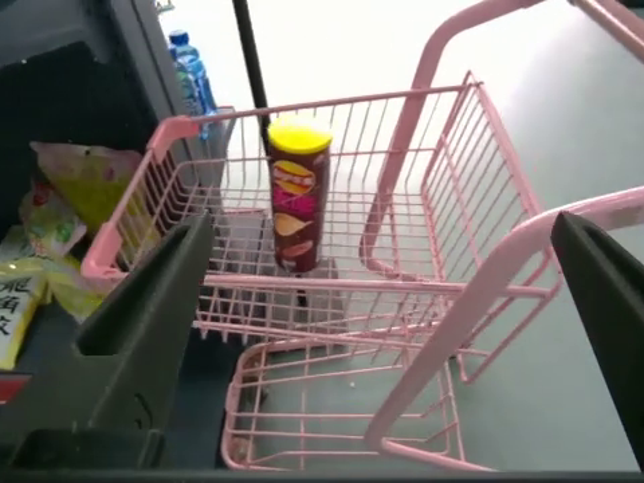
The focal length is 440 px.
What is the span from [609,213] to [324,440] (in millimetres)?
685

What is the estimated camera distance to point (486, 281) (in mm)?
292

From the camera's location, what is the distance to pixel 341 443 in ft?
2.568

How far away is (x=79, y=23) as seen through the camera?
1.431 feet

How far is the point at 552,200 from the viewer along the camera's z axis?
4.421 feet

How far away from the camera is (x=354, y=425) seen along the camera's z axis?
81.0cm

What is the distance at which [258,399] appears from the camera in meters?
0.808

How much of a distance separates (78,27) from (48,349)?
37.4 centimetres

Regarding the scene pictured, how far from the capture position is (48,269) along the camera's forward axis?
52.7cm

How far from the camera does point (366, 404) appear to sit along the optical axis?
33.25 inches

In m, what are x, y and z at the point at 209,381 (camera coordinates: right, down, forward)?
(-0.203, 0.255, 0.811)

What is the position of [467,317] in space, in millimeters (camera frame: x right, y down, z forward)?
(110, 57, 323)

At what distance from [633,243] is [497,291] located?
1.090 m

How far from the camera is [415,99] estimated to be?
0.519 metres

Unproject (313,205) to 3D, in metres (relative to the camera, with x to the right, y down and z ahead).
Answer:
(-0.008, -0.035, 0.434)
